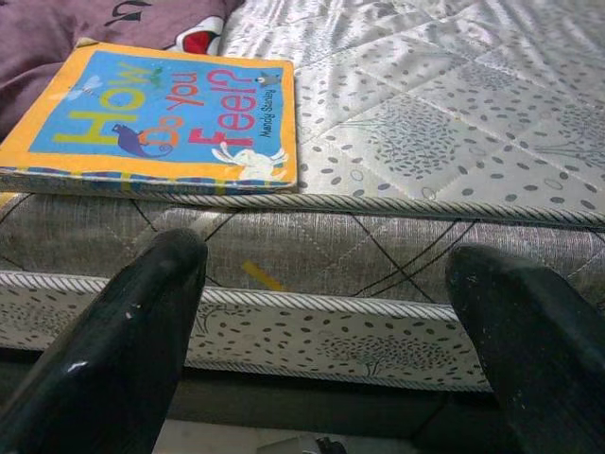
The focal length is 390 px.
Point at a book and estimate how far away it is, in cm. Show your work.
Position in the image: (162, 113)
Edge pixels: (30, 107), (295, 127)
Span in the image = sqrt((295 - 30)^2 + (127 - 107)^2) = 266 px
Physical span: about 18.6 cm
Distance from the camera = focal length * physical span / span in the image = 390 * 18.6 / 266 = 27.3 cm
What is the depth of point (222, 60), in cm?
34.3
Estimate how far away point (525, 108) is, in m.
0.31
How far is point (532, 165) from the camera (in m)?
0.26
